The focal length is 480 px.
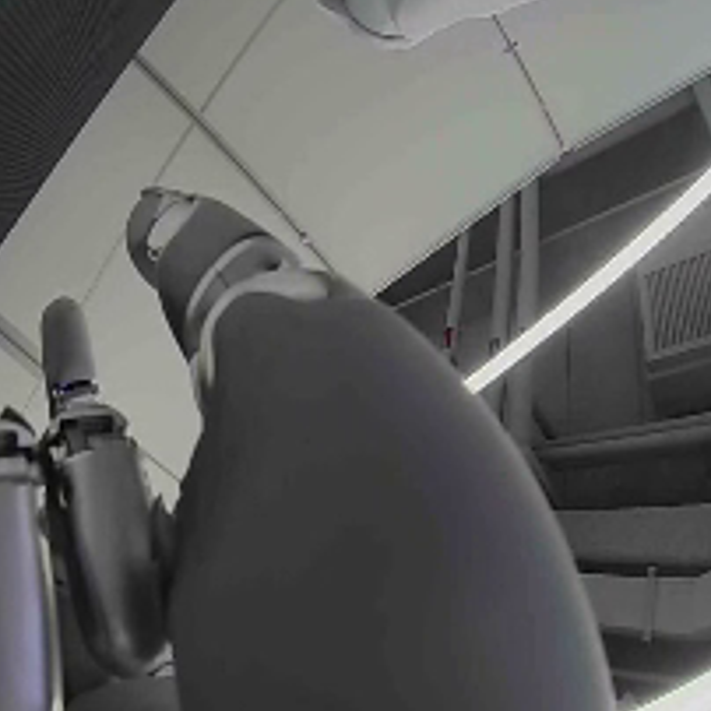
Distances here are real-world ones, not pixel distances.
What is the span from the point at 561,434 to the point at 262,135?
2.39 meters

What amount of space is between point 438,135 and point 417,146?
3.14 inches

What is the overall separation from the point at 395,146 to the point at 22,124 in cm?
129.8

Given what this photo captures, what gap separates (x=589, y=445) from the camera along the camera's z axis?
2406 mm

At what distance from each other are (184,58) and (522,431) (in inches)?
80.74

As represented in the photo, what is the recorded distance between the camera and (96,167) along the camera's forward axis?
116.5cm

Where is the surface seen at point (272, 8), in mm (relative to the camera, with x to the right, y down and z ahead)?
(-213, -911, 1409)

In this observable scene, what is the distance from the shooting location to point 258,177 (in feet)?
5.29

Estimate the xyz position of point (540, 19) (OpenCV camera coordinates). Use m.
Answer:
(0.681, -0.896, 1.485)

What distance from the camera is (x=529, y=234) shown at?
3045 millimetres

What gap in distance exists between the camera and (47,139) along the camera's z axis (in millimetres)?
650

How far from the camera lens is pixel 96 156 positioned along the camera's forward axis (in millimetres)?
1166

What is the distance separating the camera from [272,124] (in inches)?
61.04

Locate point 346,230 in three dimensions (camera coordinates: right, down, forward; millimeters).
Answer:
(-22, -357, 1718)

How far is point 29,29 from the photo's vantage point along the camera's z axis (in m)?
0.35

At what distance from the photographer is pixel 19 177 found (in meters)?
0.61

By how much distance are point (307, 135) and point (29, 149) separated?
109.8 cm
